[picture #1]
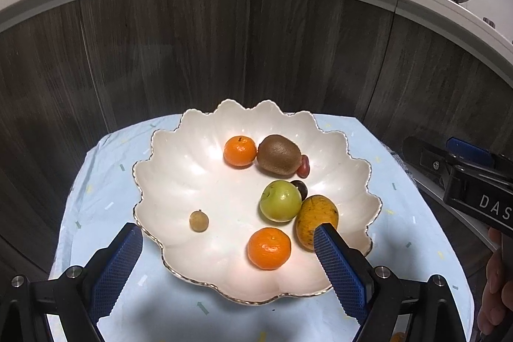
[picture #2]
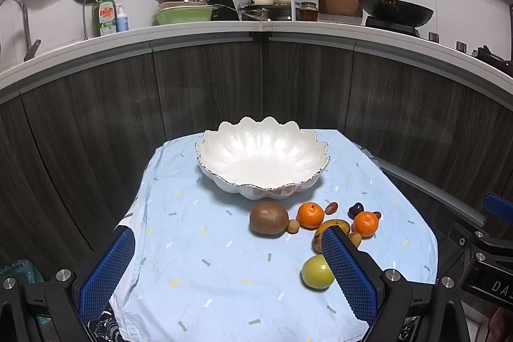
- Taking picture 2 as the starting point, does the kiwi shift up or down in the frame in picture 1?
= up
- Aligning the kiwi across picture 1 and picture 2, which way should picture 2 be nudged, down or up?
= up
